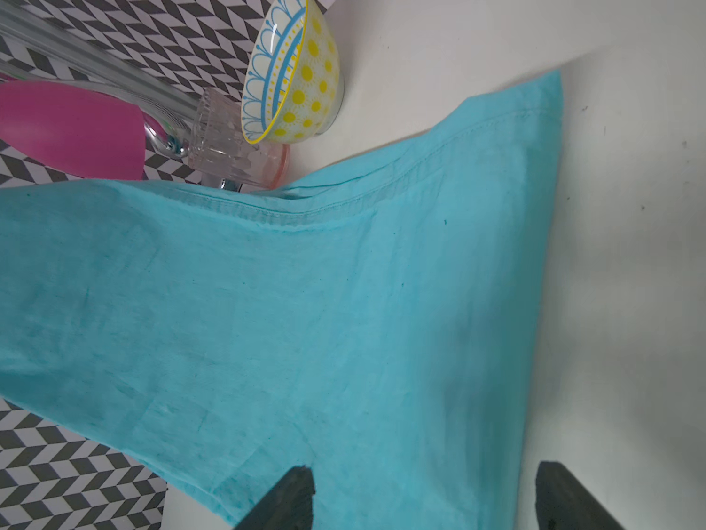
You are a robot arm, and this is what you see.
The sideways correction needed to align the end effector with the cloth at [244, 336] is one hundred thirty-one millimetres left.
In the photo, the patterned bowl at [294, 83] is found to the left of the gripper.
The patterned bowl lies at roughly two hundred thirty-two millimetres from the camera.
